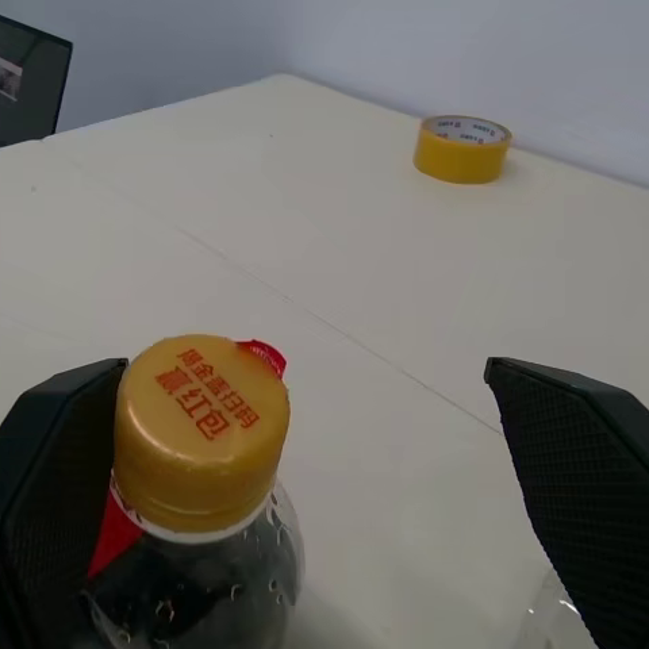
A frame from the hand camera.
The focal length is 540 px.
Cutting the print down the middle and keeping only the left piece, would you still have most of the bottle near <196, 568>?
yes
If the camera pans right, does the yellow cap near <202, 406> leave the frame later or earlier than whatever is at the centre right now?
earlier
